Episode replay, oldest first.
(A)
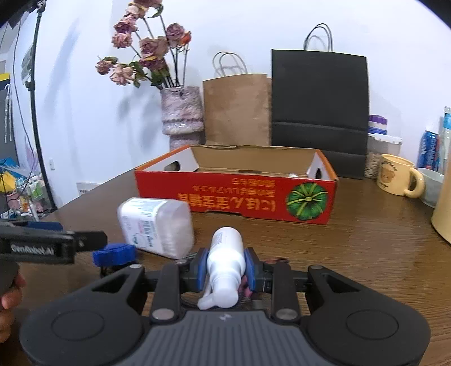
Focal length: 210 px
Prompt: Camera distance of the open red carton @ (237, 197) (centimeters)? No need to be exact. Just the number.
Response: 31

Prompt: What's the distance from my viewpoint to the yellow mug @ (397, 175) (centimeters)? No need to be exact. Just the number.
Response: 36

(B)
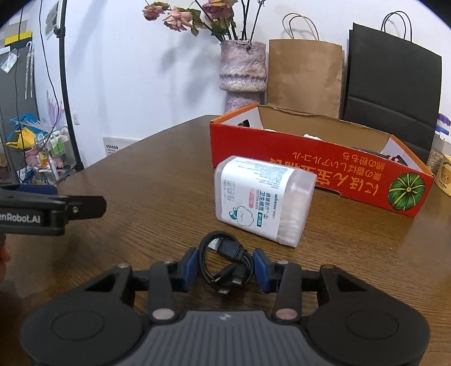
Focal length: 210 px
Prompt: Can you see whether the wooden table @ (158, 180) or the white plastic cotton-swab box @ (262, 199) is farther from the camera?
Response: wooden table

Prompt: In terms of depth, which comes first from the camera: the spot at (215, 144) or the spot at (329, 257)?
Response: spot at (329, 257)

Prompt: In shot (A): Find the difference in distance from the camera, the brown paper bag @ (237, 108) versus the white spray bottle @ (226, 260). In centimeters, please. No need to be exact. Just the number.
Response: 45

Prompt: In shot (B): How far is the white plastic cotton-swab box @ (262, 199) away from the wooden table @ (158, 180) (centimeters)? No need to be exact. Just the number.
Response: 18

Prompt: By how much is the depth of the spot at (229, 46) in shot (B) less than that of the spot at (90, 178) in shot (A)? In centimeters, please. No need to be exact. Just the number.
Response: 62

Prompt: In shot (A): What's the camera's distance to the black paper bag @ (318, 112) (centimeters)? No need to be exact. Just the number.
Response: 45

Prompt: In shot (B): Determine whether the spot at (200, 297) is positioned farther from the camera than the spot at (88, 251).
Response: no

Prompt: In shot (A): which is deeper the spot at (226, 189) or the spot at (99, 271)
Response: spot at (226, 189)

